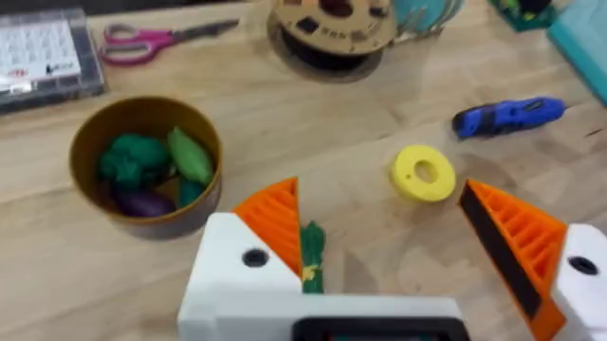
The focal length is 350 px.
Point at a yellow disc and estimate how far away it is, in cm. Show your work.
Position in the image: (431, 189)
Edge pixels: (394, 160), (454, 186)
Apparent size = √((454 − 394)² + (186 − 160)²) = 65 px
Actual size ≈ 9.2 cm
Depth = focal length × actual size / apparent size = 350 × 9.2 / 65 = 49.5 cm
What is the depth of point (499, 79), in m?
0.629
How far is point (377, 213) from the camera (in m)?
0.462
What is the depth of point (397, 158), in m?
0.489
